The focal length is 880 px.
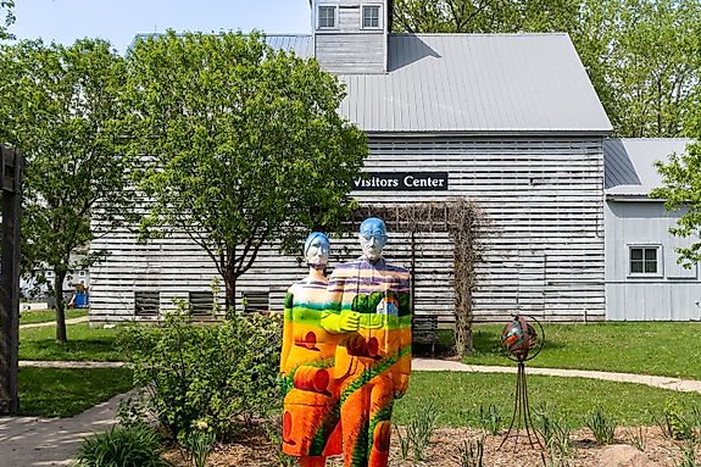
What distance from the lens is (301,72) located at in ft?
57.5

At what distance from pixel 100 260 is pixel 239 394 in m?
14.6

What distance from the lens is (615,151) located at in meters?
28.5

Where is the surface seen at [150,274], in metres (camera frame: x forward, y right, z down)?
(24.49, -5.56, 1.15)

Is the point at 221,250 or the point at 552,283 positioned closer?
the point at 221,250

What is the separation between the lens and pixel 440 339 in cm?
2037

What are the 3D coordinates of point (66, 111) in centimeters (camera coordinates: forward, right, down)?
(1910, -622, -267)

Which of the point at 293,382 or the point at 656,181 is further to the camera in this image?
the point at 656,181

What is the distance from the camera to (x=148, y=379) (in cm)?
895

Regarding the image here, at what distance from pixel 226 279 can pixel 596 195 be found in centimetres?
1153

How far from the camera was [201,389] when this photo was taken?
28.3 ft

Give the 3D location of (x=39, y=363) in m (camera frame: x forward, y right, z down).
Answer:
(16.27, -5.72, 2.39)

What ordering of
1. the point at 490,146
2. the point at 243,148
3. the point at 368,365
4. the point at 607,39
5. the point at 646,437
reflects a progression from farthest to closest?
1. the point at 607,39
2. the point at 490,146
3. the point at 243,148
4. the point at 646,437
5. the point at 368,365

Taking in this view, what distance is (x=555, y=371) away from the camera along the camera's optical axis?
15.9m

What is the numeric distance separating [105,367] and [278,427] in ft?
24.9

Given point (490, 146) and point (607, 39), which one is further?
point (607, 39)

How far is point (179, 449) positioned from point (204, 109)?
976cm

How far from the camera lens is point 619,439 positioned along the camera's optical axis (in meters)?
9.62

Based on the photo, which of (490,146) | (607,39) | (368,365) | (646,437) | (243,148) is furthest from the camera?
(607,39)

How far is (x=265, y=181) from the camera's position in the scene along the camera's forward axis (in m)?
17.0

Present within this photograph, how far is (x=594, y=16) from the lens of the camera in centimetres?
4285

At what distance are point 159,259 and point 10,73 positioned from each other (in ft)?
33.4

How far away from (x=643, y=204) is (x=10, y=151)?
65.1ft
